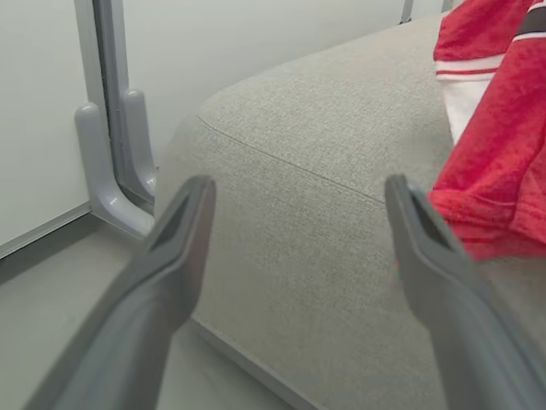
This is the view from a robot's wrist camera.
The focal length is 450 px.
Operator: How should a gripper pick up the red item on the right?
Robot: Pinch a fold of the fabric and lift gently.
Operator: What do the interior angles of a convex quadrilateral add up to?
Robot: The interior angles of a convex quadrilateral add up to 360 degrees.
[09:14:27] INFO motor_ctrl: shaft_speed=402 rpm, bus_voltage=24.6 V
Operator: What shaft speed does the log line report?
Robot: 402 rpm
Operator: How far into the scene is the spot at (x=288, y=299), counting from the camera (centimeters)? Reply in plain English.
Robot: Along the camera's viewing axis, the spot at (x=288, y=299) is 39.8 cm out.
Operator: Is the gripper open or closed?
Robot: It is open.
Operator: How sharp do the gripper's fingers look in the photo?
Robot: They look soft and slightly blurred.
